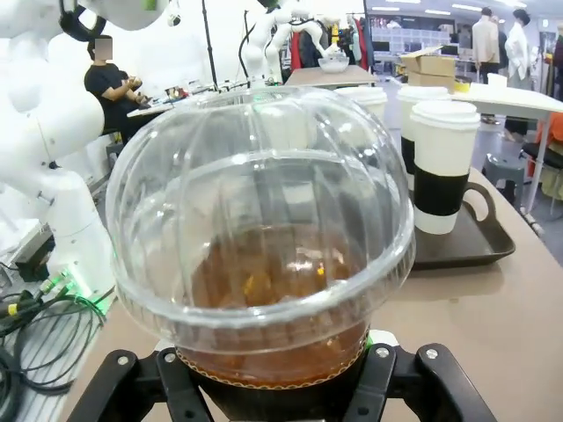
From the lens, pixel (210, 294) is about eight centimetres away.
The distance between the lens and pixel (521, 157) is one hundred ninety-nine centimetres.
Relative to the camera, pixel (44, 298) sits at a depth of fifty-two centimetres.
